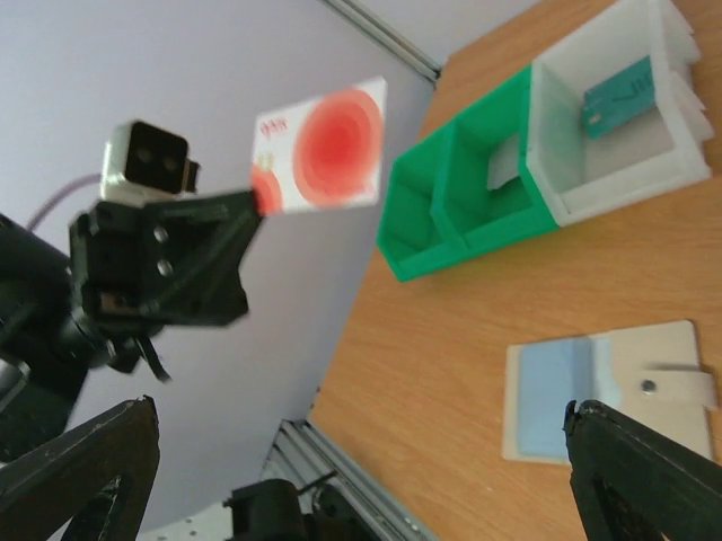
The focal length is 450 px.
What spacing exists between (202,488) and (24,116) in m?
0.620

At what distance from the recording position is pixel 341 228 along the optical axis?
81.8cm

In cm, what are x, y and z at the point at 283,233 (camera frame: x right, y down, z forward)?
(-12.8, -5.8, 77.0)

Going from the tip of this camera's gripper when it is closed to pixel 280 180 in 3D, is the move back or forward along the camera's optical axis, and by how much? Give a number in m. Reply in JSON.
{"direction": "forward", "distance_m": 0.124}

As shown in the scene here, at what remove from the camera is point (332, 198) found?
19.8 centimetres

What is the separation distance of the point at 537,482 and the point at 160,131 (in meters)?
0.389

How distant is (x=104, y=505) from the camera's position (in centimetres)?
8.1

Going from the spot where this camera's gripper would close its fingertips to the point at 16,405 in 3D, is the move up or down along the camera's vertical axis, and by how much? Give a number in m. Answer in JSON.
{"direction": "down", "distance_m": 0.056}

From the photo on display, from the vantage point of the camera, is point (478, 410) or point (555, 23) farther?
point (555, 23)

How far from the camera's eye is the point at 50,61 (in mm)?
605

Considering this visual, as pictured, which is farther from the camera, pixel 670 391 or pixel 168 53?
pixel 168 53

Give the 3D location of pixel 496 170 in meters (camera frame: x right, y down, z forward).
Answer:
(0.170, -0.118, 0.542)

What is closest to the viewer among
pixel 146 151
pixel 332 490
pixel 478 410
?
pixel 146 151

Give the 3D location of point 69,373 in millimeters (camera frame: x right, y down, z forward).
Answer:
(-198, 73, 301)

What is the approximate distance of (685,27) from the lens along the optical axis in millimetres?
360

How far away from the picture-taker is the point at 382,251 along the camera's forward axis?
593 millimetres

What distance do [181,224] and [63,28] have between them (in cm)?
56.0

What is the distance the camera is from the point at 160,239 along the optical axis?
9.77 inches

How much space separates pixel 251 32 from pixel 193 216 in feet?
1.995

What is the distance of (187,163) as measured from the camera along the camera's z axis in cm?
30.3

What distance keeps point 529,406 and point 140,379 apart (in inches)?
22.40

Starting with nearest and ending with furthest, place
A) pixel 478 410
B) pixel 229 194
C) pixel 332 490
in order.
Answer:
pixel 229 194 < pixel 478 410 < pixel 332 490

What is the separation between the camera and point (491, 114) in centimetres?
52.8

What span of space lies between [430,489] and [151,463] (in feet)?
1.378

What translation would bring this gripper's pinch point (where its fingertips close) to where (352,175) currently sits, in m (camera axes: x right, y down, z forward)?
(-0.003, -0.073, 0.096)

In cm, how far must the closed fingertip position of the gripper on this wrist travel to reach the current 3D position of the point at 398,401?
47.4

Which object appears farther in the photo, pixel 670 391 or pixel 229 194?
pixel 670 391
